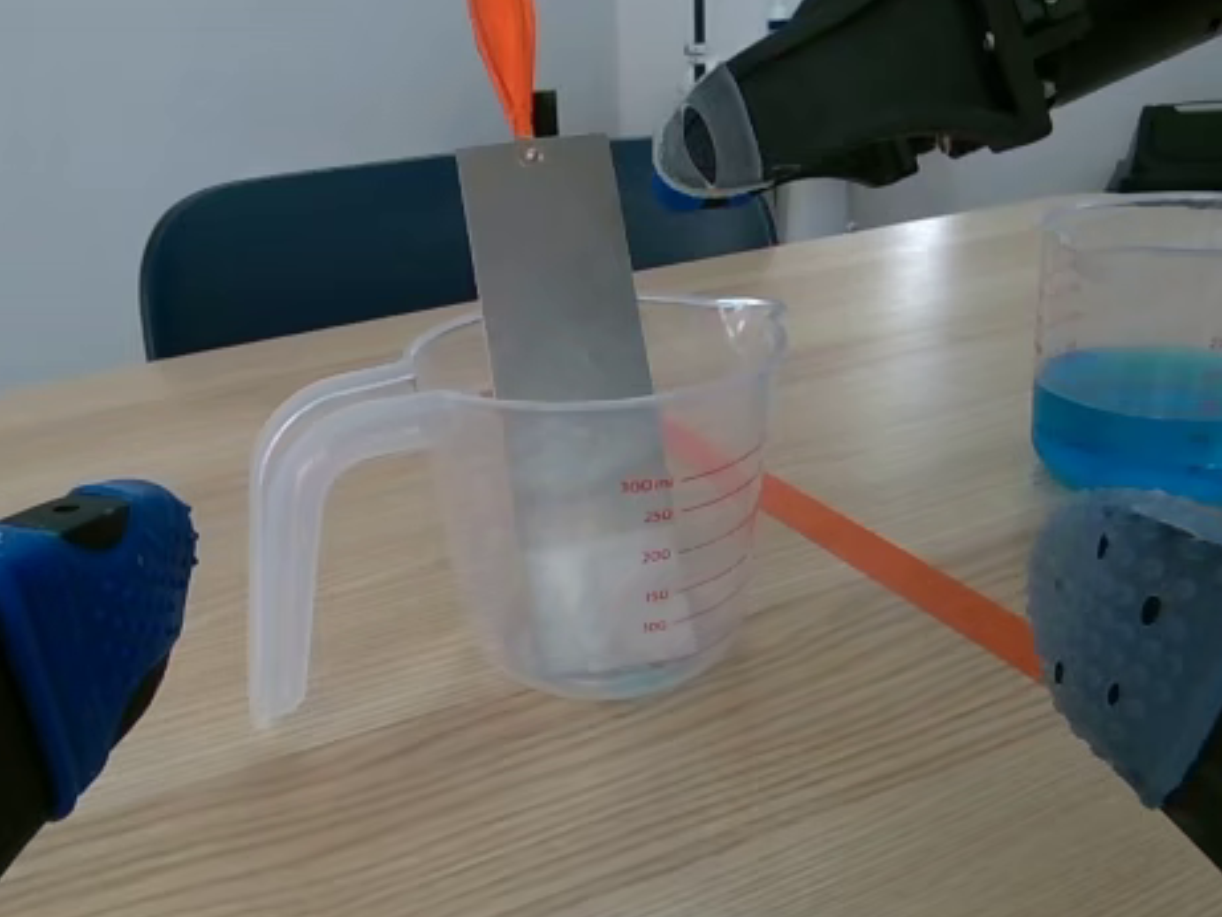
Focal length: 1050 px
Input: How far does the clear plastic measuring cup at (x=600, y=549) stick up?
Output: 9 cm.
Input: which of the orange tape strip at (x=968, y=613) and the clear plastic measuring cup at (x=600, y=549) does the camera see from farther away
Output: The orange tape strip.
